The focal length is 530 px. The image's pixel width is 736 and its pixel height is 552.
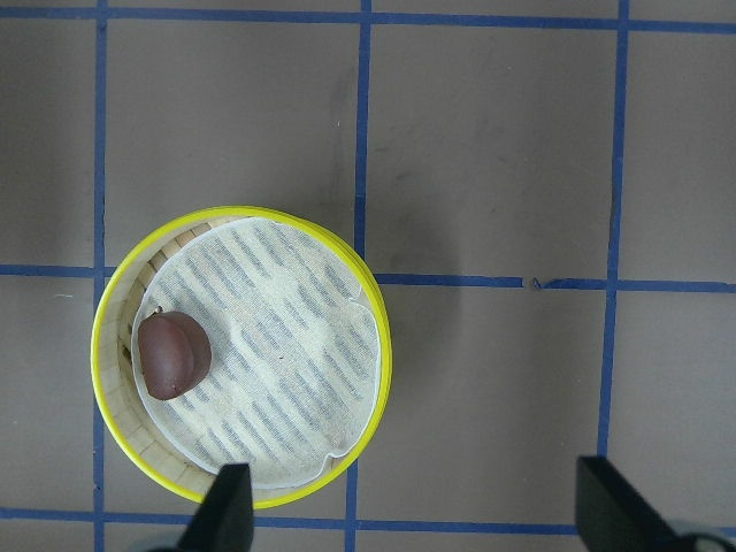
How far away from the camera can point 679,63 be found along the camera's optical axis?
1.605 ft

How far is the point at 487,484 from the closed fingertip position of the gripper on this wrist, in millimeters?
394

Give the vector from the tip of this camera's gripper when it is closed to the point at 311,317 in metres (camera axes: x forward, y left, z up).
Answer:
(0.257, 0.061, 0.024)

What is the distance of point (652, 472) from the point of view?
51.2cm

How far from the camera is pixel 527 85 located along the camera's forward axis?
491 mm

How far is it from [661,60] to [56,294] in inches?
23.93

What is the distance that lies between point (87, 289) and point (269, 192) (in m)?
0.196

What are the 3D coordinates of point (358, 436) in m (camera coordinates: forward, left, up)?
(0.408, 0.013, -0.126)

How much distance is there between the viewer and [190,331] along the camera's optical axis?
406 mm

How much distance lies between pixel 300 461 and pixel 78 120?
1.217 feet

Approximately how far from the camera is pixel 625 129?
1.618ft

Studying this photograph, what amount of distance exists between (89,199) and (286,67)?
0.223 metres

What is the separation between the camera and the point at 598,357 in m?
0.506

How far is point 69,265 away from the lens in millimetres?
502

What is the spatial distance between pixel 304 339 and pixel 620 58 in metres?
0.384

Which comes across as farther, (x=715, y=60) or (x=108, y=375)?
(x=715, y=60)

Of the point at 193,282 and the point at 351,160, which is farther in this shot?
the point at 351,160

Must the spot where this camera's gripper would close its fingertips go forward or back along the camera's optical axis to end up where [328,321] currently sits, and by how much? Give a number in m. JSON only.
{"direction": "forward", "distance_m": 0.257}

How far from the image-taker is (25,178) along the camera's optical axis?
0.497 meters

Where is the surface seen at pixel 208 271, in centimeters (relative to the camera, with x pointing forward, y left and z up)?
(41.6, 13.0, 0.0)

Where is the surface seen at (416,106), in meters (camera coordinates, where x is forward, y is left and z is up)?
(0.492, -0.039, 0.154)

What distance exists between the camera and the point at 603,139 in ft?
1.620

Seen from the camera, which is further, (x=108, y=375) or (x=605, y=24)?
(x=605, y=24)

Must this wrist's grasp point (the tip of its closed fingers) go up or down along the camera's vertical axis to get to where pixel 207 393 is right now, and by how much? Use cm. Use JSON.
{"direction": "down", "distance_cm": 3.7}

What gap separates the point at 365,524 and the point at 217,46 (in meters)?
0.474
